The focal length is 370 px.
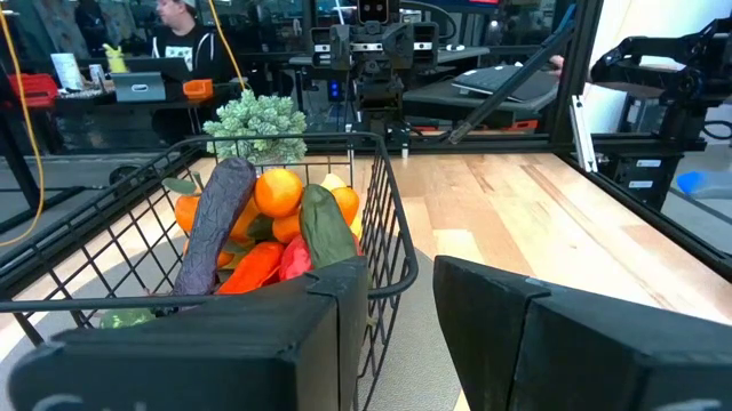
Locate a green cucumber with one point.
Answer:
(326, 223)

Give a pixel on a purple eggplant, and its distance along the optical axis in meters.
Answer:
(219, 217), 0.267 meters

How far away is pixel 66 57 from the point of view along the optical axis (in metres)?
2.240

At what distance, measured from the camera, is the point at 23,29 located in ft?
8.710

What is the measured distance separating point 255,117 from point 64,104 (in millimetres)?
2171

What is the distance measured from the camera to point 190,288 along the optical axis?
0.249m

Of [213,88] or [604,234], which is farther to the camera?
[213,88]

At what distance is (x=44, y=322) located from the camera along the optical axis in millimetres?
335

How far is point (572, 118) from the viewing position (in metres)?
0.668

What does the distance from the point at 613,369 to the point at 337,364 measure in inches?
1.59

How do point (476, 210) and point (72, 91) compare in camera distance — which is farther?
point (72, 91)

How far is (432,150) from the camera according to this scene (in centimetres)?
71.5

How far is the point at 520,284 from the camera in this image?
0.071 meters

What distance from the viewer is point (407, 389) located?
26.9 cm

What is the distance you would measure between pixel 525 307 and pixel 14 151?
356.2cm

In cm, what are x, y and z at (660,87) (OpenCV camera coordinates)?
(51.6, -21.6, 64.9)

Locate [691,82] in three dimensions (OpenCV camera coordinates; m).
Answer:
(0.547, -0.215, 0.622)

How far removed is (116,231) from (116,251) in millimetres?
47

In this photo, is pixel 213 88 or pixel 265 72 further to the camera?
pixel 265 72
